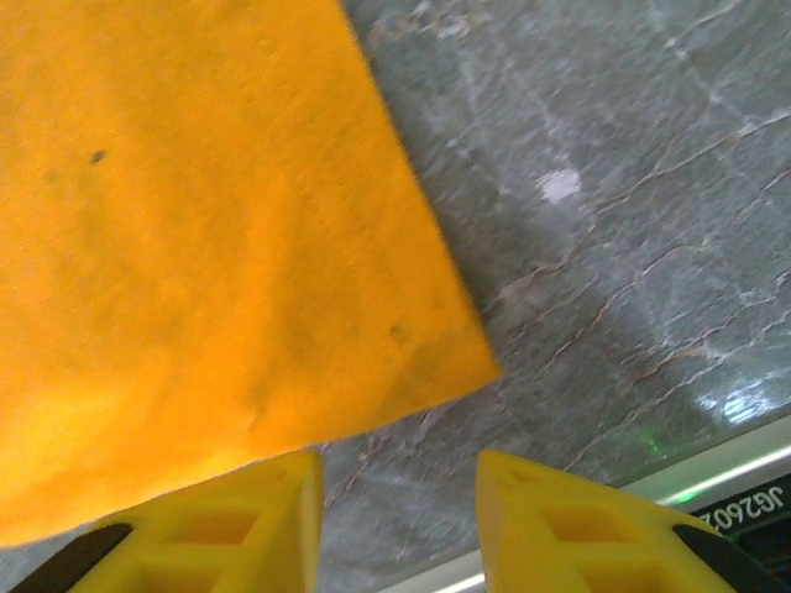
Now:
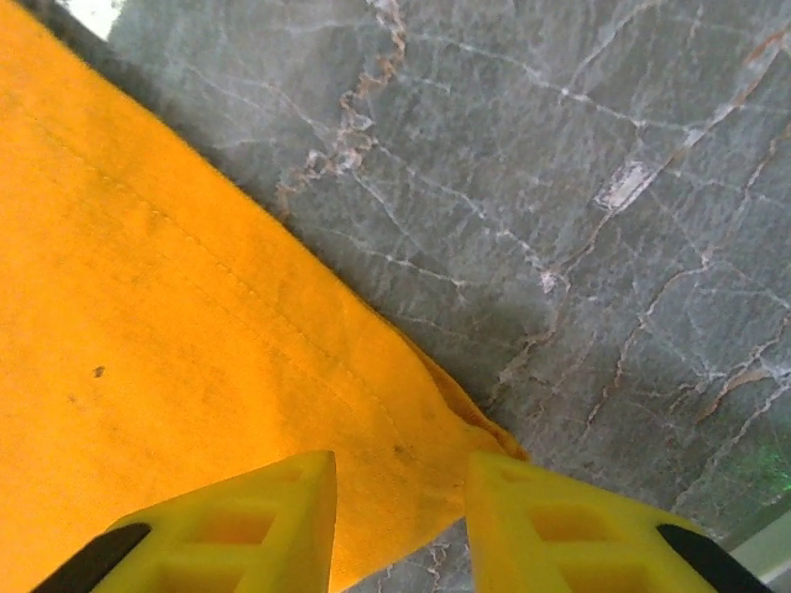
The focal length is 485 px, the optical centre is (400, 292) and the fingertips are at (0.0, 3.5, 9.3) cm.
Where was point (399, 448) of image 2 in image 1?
[398, 328]
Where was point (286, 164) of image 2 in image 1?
[391, 5]
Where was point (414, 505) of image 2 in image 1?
[388, 387]
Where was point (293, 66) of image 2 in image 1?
out of view
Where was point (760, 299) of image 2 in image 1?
[728, 289]
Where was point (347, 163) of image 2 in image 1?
[453, 29]
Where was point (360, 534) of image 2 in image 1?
[318, 403]
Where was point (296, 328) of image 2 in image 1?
[339, 179]
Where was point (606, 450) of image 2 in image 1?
[557, 384]
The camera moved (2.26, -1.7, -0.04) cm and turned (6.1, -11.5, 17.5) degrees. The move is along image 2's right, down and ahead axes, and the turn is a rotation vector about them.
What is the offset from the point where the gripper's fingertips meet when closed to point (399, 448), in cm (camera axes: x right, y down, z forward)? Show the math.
Same point in image 1: (398, 328)
Lens distortion: small
Without the rotation = (398, 328) rotated by (-6.1, 11.5, -17.5) degrees = (515, 365)
Parallax in x = 515 - 399 = 116 px
Pixels from centre = 515 - 400 = 115 px
Depth = (focal length · move right - pixels from centre · move ahead) / parallax = (485 · 2.26 - 115 · (-0.04)) / 116 = (1096.1 - (-4.6)) / 116 = 1100.7 / 116 = 9.5 cm
Right of the camera = (x - centre x) · depth / focal length = (399 - 400) · 9.5 / 485 = 0.0 cm
Down from the camera = (y - centre y) · depth / focal length = (448 - 292) · 9.5 / 485 = 3.1 cm
From the fingertips = (right, down, depth) - fingertips = (0.0, 3.1, 9.5) - (0.0, 3.5, 9.3) = (0.0, -0.4, 0.2) cm
Between the fingers? yes
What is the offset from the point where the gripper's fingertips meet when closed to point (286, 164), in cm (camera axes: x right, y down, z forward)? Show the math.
Same point in image 1: (391, 5)
Lens distortion: small
Without the rotation = (391, 5) rotated by (-6.1, 11.5, -17.5) degrees = (411, 71)
Parallax in x = 411 - 286 = 125 px
Pixels from centre = 411 - 400 = 11 px
Depth = (focal length · move right - pixels from centre · move ahead) / parallax = (485 · 2.26 - 11 · (-0.04)) / 125 = (1096.1 - (-0.44)) / 125 = 1096.54 / 125 = 8.8 cm
Right of the camera = (x - centre x) · depth / focal length = (286 - 400) · 8.8 / 485 = -2.1 cm
Down from the camera = (y - centre y) · depth / focal length = (164 - 292) · 8.8 / 485 = -2.3 cm
From the fingertips = (right, down, depth) - fingertips = (-2.1, -2.3, 8.8) - (0.0, 3.5, 9.3) = (-2.1, -5.8, -0.5) cm
Between the fingers? no
